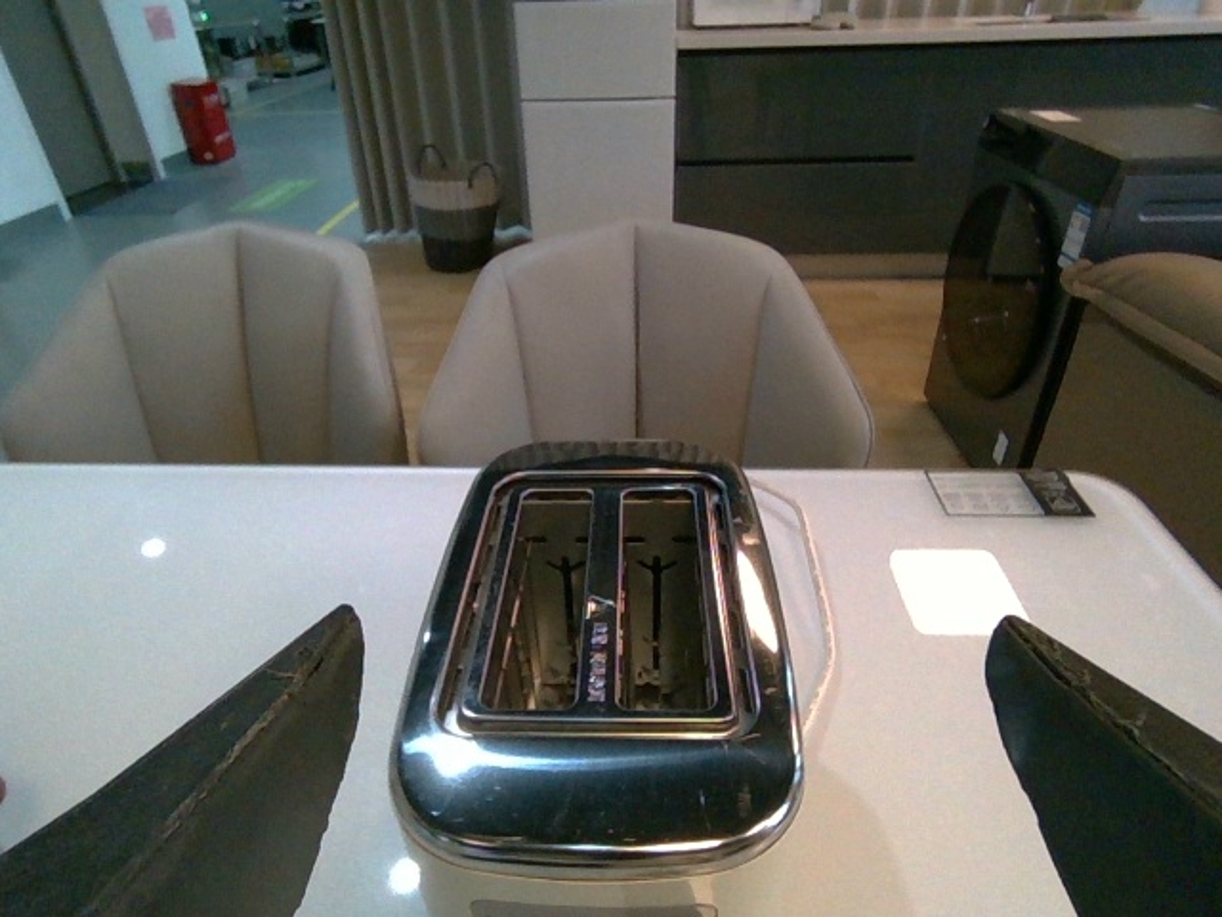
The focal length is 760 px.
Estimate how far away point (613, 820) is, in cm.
24.9
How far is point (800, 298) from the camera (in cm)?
88.0
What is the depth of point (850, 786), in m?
0.471
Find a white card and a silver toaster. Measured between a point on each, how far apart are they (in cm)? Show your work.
White card: pixel (955, 591), depth ≈ 62.2 cm
Silver toaster: pixel (602, 652), depth ≈ 30.9 cm
Offset across the image ≈ 28.8 cm
Depth offset = 62.2 - 30.9 = 31.3 cm
Total distance = √(offset across the image² + depth offset²) = √(28.8² + 31.3²) = 42.5 cm
